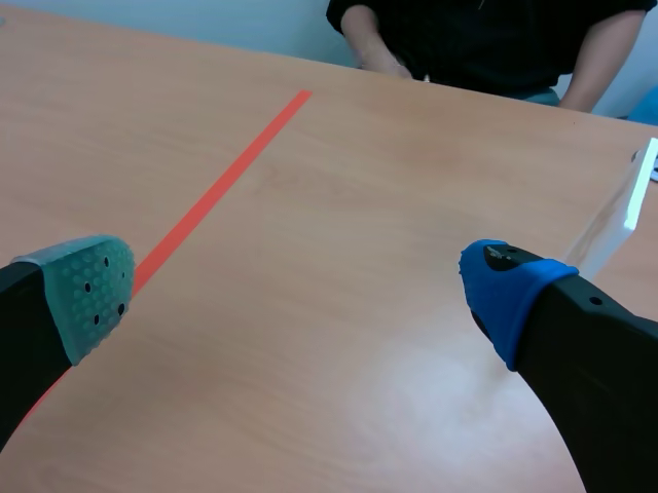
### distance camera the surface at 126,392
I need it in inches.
11.9 inches

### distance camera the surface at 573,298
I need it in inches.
3.0 inches

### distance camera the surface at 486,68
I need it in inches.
29.7 inches

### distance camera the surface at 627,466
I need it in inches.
2.6 inches

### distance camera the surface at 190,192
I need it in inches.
17.7 inches

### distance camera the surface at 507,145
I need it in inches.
20.4 inches

